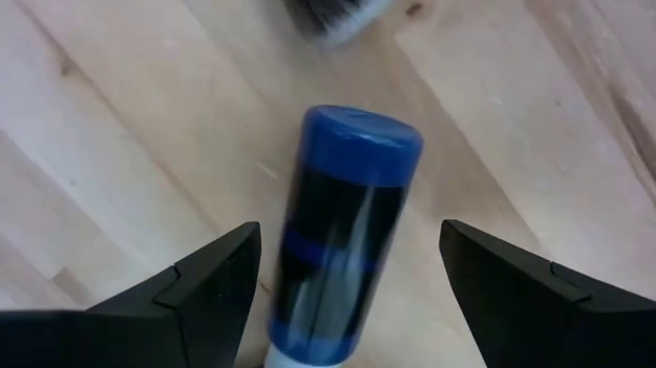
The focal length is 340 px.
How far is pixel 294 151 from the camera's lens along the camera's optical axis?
11.9 centimetres

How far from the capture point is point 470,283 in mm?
90

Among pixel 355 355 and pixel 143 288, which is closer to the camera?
pixel 143 288

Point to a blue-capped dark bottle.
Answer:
[355,163]

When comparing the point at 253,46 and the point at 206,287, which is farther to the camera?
the point at 253,46

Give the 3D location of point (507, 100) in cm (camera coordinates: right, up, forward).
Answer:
(5.5, 2.6, 10.4)

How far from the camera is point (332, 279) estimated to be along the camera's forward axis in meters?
0.094

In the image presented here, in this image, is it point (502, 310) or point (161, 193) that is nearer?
point (502, 310)

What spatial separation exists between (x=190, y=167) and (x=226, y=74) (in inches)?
1.47

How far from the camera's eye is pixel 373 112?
11.1cm

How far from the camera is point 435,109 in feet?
0.353

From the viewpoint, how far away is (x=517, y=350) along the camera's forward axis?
73mm

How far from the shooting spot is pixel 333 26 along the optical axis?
9.6cm

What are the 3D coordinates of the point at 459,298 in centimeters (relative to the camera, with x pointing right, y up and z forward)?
(3.7, -3.2, 9.7)

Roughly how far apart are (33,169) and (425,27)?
15.9 centimetres

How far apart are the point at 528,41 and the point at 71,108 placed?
15.6 cm

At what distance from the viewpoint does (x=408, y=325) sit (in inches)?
5.37

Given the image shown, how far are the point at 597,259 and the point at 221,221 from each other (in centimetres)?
13.5
